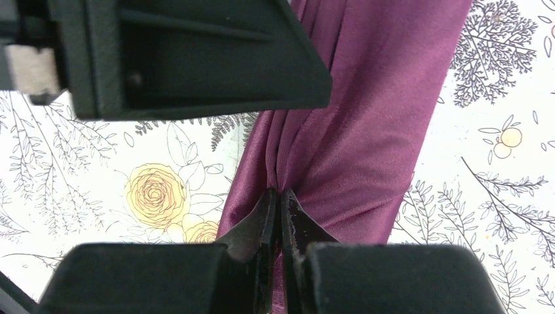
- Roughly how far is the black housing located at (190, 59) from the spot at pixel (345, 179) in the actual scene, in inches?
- 3.9 in
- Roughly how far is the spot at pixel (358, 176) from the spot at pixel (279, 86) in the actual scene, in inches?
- 2.9 in
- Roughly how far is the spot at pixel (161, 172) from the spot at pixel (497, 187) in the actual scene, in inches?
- 7.2 in
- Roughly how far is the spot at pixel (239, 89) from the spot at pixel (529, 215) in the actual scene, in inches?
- 6.3 in
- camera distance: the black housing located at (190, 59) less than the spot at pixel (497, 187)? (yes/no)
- yes
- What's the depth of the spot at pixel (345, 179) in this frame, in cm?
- 15.0 cm
